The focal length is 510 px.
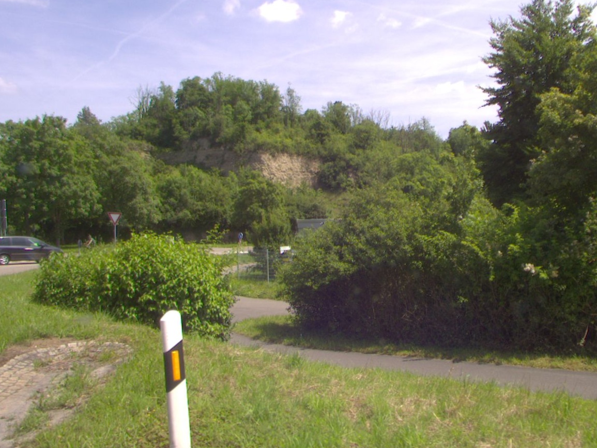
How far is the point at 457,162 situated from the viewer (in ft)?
43.7

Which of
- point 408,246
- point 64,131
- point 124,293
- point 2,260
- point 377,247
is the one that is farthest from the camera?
point 64,131

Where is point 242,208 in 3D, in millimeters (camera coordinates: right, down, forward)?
(-7424, -1914, 69430)

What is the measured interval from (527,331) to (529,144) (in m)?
11.1

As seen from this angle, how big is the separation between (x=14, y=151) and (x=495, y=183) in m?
48.2

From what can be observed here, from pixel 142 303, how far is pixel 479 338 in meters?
7.64

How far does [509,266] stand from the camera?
11194mm

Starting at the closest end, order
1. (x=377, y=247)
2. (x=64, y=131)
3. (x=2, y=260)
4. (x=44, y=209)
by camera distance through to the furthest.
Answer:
(x=377, y=247), (x=2, y=260), (x=64, y=131), (x=44, y=209)

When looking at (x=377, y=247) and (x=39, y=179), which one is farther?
(x=39, y=179)

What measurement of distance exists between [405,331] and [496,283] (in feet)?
9.12

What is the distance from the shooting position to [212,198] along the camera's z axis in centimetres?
8078

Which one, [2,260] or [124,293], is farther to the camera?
[2,260]

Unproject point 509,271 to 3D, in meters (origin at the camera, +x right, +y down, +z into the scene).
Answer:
(4.89, 1.07, 11.32)

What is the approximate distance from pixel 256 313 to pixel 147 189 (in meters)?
39.7

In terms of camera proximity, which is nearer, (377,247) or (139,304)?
(139,304)

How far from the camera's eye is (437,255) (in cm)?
1314

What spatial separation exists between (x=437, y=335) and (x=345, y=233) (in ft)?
18.1

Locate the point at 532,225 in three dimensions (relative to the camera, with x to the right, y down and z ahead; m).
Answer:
(6.03, 0.03, 12.59)

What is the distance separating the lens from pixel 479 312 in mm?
11957

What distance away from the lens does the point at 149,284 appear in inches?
350

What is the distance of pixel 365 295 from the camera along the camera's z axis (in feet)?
47.0

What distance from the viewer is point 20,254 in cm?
3339

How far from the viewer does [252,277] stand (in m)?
34.0
